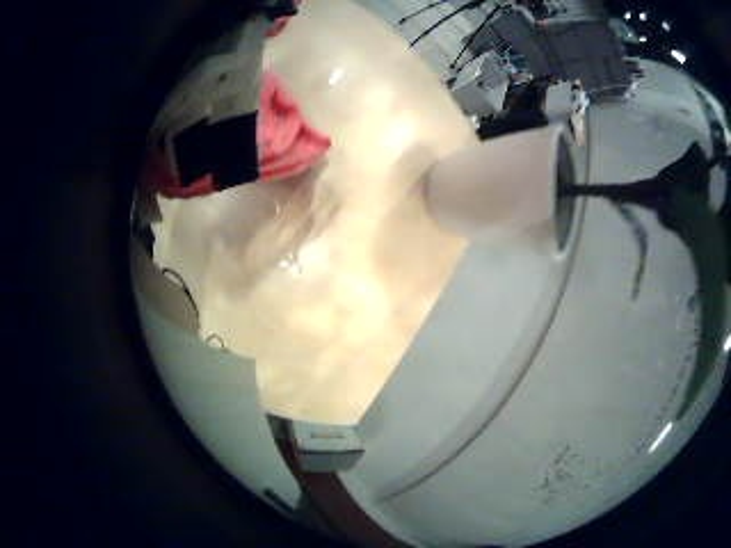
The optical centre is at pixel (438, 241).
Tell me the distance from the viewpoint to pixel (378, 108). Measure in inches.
Pixel (378, 108) sits 8 in from the camera.
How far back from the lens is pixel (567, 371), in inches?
From the look of it, pixel (567, 371) is 15 in from the camera.
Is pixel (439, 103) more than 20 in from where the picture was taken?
No
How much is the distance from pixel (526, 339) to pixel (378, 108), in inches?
In the real scene, pixel (526, 339) and pixel (378, 108) are separated by 31 in, point to point.
